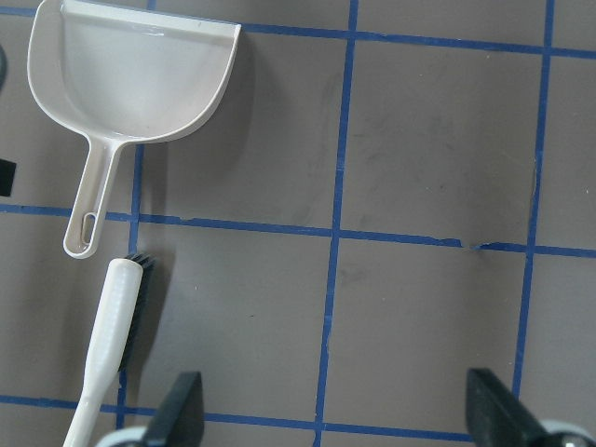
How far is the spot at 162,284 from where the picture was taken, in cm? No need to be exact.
Somewhere near 52 centimeters.

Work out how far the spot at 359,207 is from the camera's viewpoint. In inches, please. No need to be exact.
20 inches from the camera.

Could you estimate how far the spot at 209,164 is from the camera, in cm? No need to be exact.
Looks like 52 centimeters.

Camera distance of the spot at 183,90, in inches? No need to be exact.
Roughly 20 inches from the viewpoint.

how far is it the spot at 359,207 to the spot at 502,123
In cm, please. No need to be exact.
Roughly 20 centimeters.

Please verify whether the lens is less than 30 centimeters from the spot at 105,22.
No.

